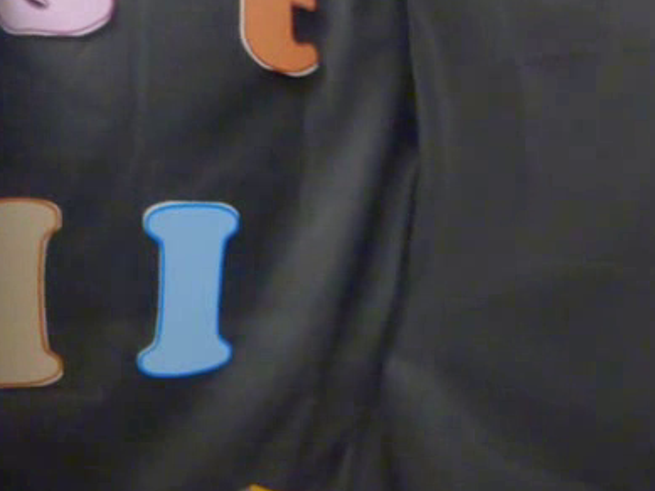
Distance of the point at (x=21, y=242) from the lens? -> ~0.689 m
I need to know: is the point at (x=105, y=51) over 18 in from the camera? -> yes
